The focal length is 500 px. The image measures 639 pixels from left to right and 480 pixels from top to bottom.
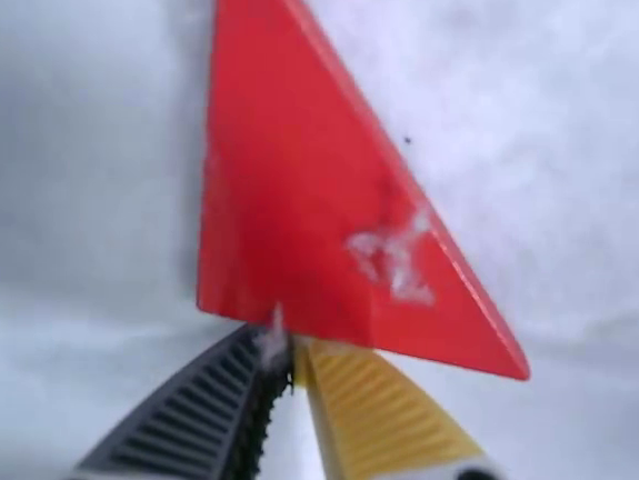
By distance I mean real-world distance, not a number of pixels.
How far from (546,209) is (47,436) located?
0.148m

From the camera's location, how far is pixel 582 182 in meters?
0.104

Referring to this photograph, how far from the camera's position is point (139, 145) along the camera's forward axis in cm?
10.0

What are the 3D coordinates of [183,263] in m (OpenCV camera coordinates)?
(-0.031, 0.005, 0.116)

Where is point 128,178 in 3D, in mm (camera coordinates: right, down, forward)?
(-40, -13, 104)

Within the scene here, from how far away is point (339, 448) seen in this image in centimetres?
8.8

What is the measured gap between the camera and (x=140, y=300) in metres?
0.121

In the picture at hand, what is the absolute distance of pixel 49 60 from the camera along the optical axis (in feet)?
0.298

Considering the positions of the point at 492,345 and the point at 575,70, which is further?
the point at 492,345

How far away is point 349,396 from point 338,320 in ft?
0.063

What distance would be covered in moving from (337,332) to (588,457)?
93mm

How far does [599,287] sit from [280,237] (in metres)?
0.075

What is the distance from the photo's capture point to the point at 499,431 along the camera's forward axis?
14.4cm

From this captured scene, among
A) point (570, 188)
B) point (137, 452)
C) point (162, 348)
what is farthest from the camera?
point (162, 348)

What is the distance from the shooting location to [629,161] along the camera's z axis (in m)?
0.101

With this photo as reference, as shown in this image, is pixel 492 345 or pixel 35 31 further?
pixel 492 345

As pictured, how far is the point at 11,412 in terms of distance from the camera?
0.142 meters

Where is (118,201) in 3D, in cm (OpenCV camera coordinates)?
(-4.3, -0.8, 10.6)

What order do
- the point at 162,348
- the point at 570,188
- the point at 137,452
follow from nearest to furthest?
the point at 137,452 → the point at 570,188 → the point at 162,348

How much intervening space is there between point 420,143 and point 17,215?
8.7 centimetres

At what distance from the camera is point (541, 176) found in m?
0.103

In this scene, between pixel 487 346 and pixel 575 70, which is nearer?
pixel 575 70

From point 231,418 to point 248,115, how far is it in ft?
0.185
